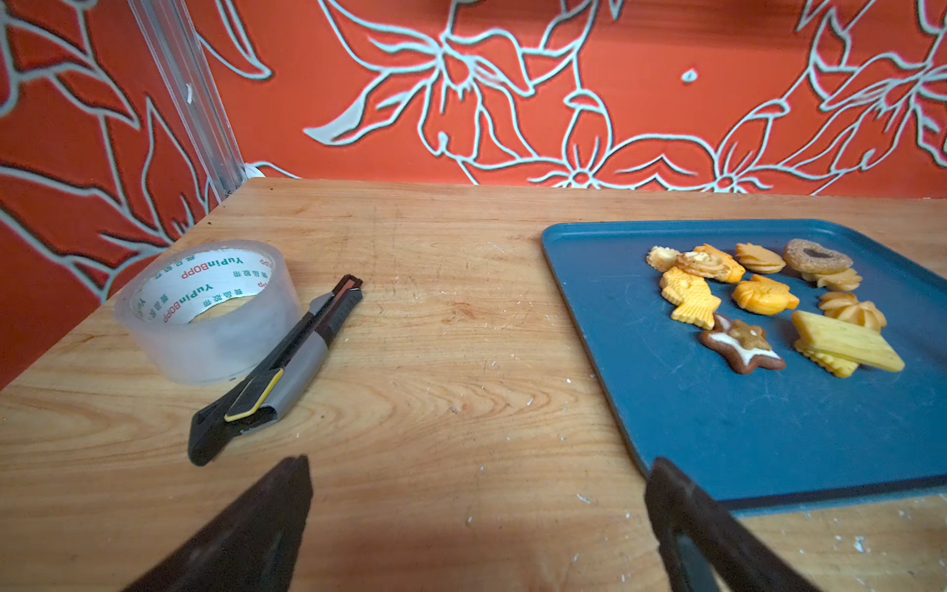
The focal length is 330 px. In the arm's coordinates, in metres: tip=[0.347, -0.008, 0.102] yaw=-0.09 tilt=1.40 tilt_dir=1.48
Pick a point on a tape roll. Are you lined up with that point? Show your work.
Tape roll: pixel (202, 352)
Going straight down, the gripper lands at: (472, 575)
Error right in the image ≈ -0.164 m
Error up in the image ≈ 0.090 m
Image right, in the arm's axes = (cos(yaw), sin(yaw)) = (cos(-0.09), sin(-0.09)) = (0.996, -0.090)
Image up, in the arm's axes = (-sin(yaw), cos(yaw)) = (0.090, 0.996)
Move = error right × image right + error up × image up = -0.164 × (0.996, -0.090) + 0.090 × (0.090, 0.996) = (-0.155, 0.104) m
Target = tip + move = (0.347, -0.008) + (-0.155, 0.104) = (0.192, 0.096) m
Distance to move = √((-0.155)² + 0.104²) = 0.187 m
Lined up (within 0.02 m)? 0.187 ≥ 0.02, so no
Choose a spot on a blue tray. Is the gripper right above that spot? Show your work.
Blue tray: pixel (797, 436)
Going straight down, the gripper lands at: (472, 575)
Error right in the image ≈ 0.195 m
Error up in the image ≈ 0.063 m
Image right, in the arm's axes = (cos(yaw), sin(yaw)) = (cos(-0.09), sin(-0.09)) = (0.996, -0.090)
Image up, in the arm's axes = (-sin(yaw), cos(yaw)) = (0.090, 0.996)
Move = error right × image right + error up × image up = 0.195 × (0.996, -0.090) + 0.063 × (0.090, 0.996) = (0.200, 0.045) m
Target = tip + move = (0.347, -0.008) + (0.200, 0.045) = (0.547, 0.037) m
Distance to move = √(0.200² + 0.045²) = 0.205 m
Lined up (within 0.02 m)? 0.205 ≥ 0.02, so no
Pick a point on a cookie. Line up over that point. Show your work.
Cookie: pixel (738, 340)
Going straight down, the gripper lands at: (472, 575)
Error right in the image ≈ 0.189 m
Error up in the image ≈ 0.123 m
Image right, in the arm's axes = (cos(yaw), sin(yaw)) = (cos(-0.09), sin(-0.09)) = (0.996, -0.090)
Image up, in the arm's axes = (-sin(yaw), cos(yaw)) = (0.090, 0.996)
Move = error right × image right + error up × image up = 0.189 × (0.996, -0.090) + 0.123 × (0.090, 0.996) = (0.199, 0.105) m
Target = tip + move = (0.347, -0.008) + (0.199, 0.105) = (0.546, 0.097) m
Distance to move = √(0.199² + 0.105²) = 0.225 m
Lined up before the move (within 0.02 m)? 0.225 ≥ 0.02, so no
